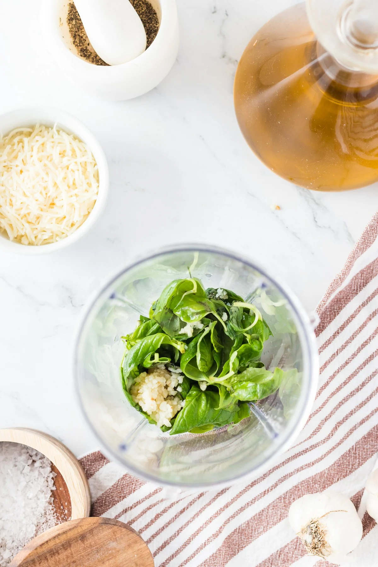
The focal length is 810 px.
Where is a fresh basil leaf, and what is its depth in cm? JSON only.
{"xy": [202, 411], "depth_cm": 43.4}
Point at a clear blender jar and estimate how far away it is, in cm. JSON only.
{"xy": [216, 443], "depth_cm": 46.4}
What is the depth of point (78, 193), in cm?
50.6
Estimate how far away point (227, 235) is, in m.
0.53
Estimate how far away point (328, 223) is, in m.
0.53
